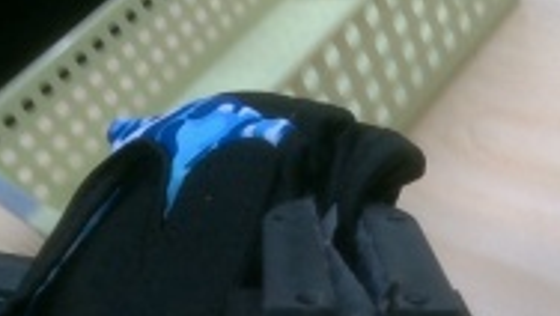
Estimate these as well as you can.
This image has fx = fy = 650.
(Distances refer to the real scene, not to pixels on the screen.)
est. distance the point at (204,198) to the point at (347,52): 19.3 cm
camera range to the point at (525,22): 36.5 cm
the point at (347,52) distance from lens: 28.7 cm
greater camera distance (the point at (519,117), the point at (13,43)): the point at (13,43)
